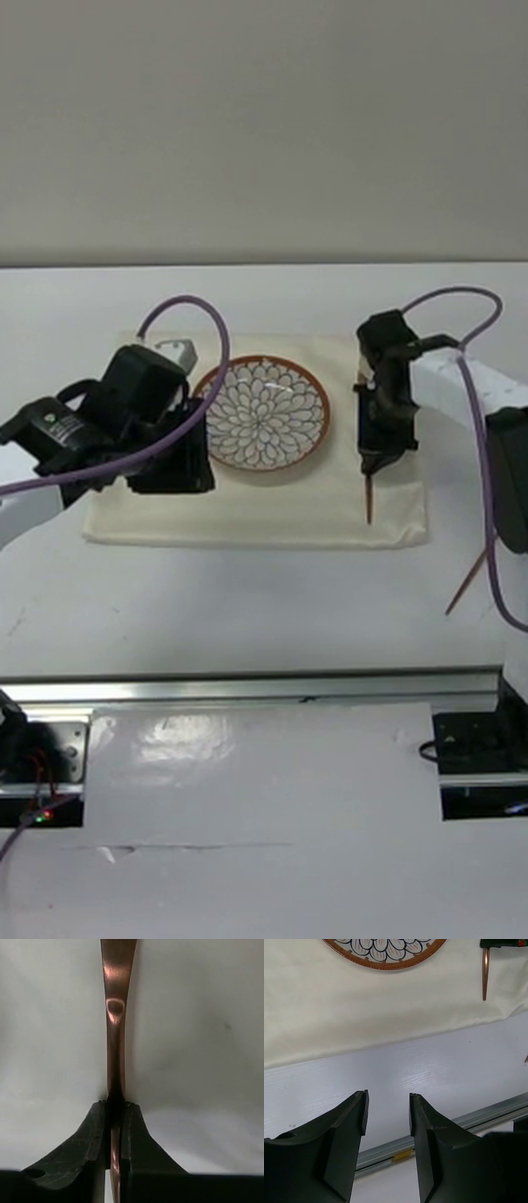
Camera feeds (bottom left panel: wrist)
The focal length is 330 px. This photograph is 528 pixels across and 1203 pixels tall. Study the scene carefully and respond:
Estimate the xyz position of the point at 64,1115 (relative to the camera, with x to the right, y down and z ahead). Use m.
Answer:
(-0.032, 0.021, 0.157)

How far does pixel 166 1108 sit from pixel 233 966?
6.8cm

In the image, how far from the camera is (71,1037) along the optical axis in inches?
5.11

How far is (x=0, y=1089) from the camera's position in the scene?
0.15 m

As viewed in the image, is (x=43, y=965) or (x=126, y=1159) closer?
(x=126, y=1159)

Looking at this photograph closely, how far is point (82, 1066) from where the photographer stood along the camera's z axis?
0.453 feet

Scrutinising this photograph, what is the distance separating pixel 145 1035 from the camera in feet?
0.42

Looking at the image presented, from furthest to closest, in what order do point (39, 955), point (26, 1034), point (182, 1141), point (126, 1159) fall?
point (182, 1141) → point (26, 1034) → point (39, 955) → point (126, 1159)

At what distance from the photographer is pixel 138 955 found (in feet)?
0.36

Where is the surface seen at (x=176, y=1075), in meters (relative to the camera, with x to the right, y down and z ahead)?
(0.019, 0.002, 0.138)

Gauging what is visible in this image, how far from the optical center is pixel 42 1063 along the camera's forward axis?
0.14 m

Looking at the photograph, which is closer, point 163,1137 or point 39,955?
point 39,955

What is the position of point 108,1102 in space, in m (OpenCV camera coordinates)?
(-0.010, 0.014, 0.147)

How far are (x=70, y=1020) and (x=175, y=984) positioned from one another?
41mm

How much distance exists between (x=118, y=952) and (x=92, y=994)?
19 millimetres

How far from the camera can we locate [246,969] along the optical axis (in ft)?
0.36

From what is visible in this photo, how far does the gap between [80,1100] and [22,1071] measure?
28 mm

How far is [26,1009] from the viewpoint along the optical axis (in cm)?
12.4

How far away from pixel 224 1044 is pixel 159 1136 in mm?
58

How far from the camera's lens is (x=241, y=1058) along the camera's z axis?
130mm

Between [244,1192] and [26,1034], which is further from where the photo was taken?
[26,1034]

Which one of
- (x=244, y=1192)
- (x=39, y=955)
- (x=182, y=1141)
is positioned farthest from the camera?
(x=182, y=1141)
